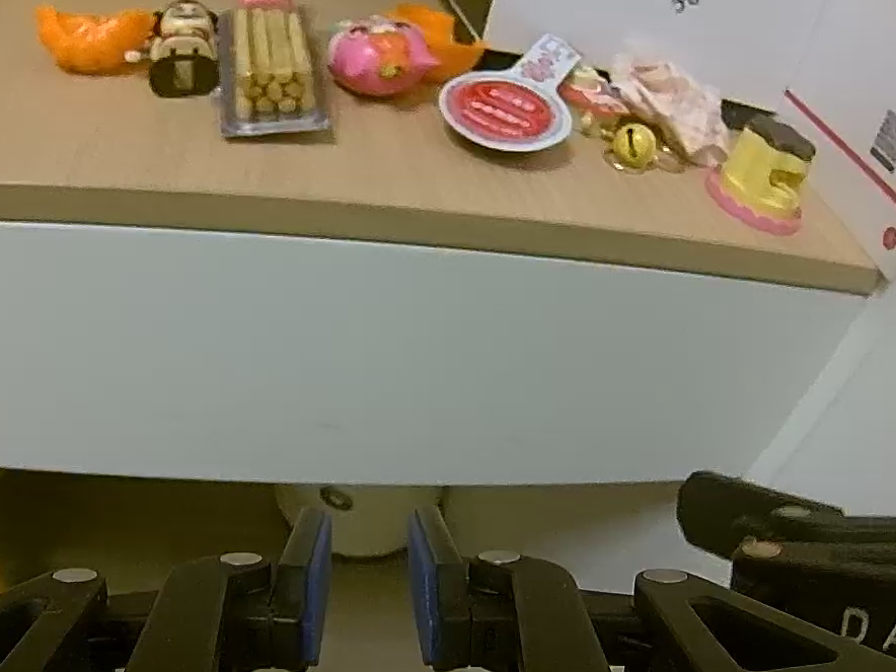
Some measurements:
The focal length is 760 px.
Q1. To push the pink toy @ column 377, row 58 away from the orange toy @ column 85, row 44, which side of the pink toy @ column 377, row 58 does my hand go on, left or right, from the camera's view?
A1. Left

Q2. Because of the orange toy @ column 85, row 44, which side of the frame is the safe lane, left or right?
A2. Right

